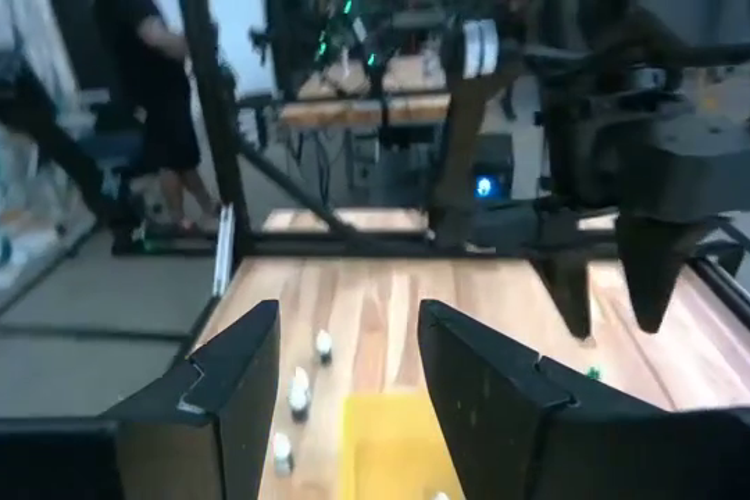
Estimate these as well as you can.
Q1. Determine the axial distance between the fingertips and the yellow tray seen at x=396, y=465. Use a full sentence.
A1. Moving straight along its axis, the tool tip reaches the level of the yellow tray seen at x=396, y=465 after 26.0 centimeters.

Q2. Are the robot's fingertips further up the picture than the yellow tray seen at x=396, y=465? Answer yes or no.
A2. Yes.

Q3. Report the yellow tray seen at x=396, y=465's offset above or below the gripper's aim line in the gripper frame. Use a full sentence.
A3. The TCP, moving up or down in gripper coordinates to center on the yellow tray seen at x=396, y=465, needs to go 31.8 centimeters down.

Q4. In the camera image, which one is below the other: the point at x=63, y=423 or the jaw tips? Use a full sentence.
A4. In the camera image, the point at x=63, y=423 is below the jaw tips.

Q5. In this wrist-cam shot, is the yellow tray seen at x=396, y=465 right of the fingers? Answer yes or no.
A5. yes

